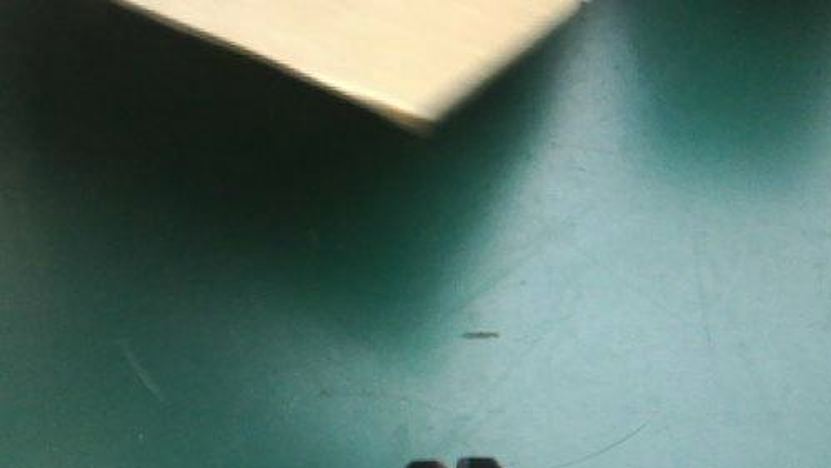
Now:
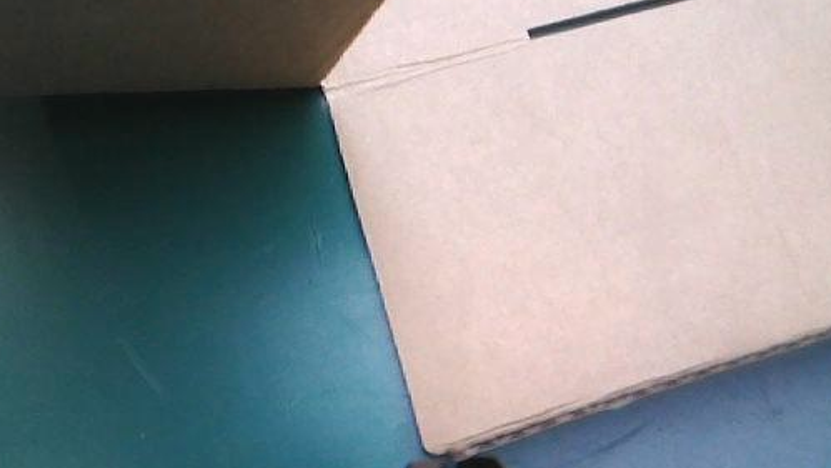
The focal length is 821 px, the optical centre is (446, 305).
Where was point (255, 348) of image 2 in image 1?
[254, 350]
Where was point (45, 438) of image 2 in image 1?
[43, 440]
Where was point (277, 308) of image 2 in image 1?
[276, 310]
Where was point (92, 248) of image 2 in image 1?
[90, 249]
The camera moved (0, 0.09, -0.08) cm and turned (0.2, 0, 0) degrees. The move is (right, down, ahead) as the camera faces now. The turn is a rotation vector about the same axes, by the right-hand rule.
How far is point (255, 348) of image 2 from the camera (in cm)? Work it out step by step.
Match in image 1: (254, 350)
Lens distortion: small
With the camera's turn undone = (254, 350) rotated by (-0.2, 0, 0) degrees = (254, 353)
Shift in y = 353 - 348 = 5 px, too small to triangulate
Estimated depth ≈ 21.0 cm
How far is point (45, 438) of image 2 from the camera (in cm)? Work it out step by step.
Match in image 1: (43, 440)
Lens distortion: small
With the camera's turn undone = (43, 440) rotated by (-0.2, 0, 0) degrees = (43, 443)
Shift in y = 443 - 438 = 5 px, too small to triangulate
Estimated depth ≈ 20.5 cm
